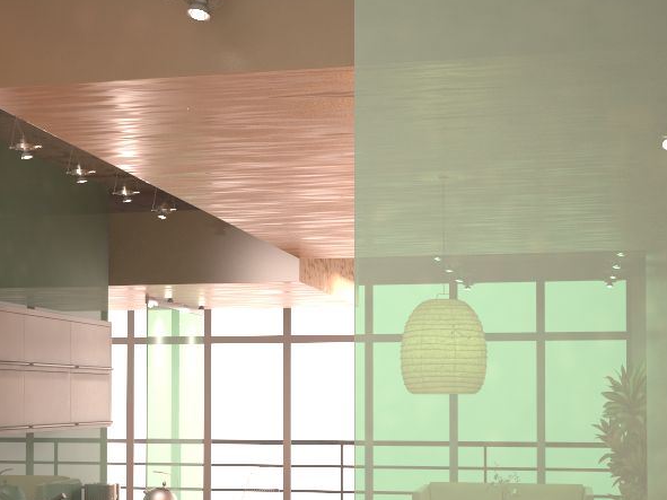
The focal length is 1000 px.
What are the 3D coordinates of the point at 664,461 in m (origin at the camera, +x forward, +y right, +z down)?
(1.86, 0.64, 0.40)

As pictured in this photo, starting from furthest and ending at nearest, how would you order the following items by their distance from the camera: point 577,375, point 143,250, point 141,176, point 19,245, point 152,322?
point 152,322 > point 143,250 > point 19,245 > point 141,176 > point 577,375

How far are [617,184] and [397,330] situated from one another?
52 centimetres

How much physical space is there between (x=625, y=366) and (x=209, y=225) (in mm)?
6164

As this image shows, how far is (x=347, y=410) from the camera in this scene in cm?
1187

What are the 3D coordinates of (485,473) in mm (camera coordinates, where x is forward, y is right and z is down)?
(1937, 303, 443)

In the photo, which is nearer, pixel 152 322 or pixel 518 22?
pixel 518 22

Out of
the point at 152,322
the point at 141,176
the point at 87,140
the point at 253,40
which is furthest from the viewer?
the point at 152,322

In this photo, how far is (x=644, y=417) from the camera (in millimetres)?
1881

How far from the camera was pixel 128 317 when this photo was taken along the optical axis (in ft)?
41.6

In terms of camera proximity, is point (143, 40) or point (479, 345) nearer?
point (479, 345)

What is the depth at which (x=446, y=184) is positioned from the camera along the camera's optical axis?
204 centimetres

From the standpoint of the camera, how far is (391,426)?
6.54 ft

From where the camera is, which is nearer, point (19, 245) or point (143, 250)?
point (19, 245)

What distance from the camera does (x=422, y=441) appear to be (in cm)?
198

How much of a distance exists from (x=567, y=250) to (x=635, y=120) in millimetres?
285

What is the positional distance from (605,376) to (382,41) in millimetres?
822

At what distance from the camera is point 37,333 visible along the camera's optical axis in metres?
6.18

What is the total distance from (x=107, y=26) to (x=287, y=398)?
896 centimetres

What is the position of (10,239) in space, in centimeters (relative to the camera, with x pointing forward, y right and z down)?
(667, -210, -5)

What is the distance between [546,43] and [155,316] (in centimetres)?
724

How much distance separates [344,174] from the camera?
4764 mm

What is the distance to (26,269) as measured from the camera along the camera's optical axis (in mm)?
6834
